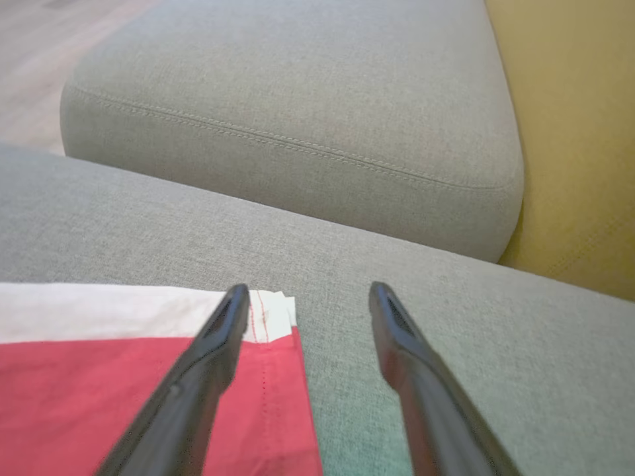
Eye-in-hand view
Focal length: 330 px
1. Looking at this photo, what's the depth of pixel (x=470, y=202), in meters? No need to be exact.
Around 0.31 m.
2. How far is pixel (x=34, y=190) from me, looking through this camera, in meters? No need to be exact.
Around 0.21 m.
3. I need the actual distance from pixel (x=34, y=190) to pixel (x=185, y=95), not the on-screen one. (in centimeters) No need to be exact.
Around 16 cm.
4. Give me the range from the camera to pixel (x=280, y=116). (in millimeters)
Around 313 mm.
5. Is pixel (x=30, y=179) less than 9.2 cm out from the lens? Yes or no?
No.
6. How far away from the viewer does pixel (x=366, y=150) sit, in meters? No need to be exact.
Around 0.31 m.
